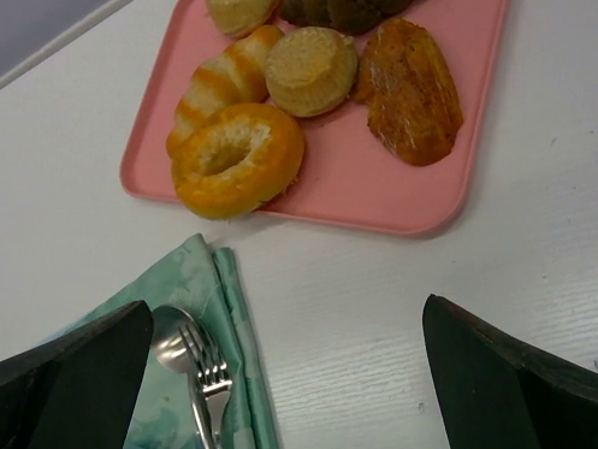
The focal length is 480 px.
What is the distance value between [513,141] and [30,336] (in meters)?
0.438

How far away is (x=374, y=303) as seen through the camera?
0.962 feet

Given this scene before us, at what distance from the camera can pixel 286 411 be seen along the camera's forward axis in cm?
29.9

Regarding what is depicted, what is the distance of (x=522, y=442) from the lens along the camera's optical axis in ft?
0.263

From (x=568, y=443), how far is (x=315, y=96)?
29.0 centimetres

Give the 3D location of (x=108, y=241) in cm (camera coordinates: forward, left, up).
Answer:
(42.7, 17.1, -1.5)

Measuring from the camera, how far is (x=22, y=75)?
2.087 ft

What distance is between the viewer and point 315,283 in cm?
31.7

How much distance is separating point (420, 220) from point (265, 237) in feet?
0.374

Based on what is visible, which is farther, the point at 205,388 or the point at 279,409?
the point at 205,388

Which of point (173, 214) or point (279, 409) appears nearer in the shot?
point (279, 409)

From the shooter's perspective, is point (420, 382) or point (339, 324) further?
point (339, 324)

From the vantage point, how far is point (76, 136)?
504 millimetres

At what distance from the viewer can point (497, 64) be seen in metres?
0.303

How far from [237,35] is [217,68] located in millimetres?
54

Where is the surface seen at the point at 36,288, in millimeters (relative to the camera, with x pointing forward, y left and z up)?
(457, 254, -62)

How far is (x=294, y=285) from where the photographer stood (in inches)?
12.79
